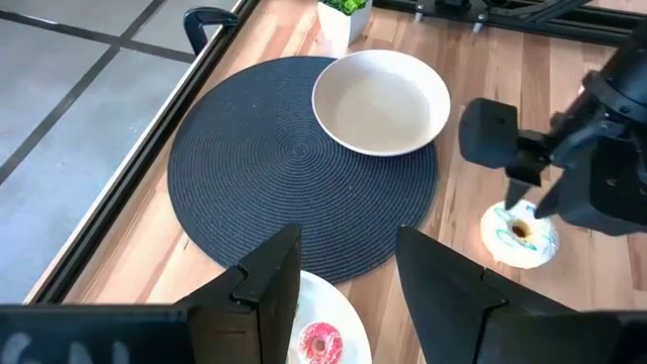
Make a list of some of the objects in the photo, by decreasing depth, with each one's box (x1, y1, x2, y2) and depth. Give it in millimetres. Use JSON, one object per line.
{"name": "white bowl", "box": [312, 50, 451, 157], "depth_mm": 512}
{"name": "dark blue round placemat", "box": [168, 57, 437, 283], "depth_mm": 471}
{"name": "white plate", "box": [288, 271, 372, 364], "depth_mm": 364}
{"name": "pink frosted donut", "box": [298, 323, 343, 364], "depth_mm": 338}

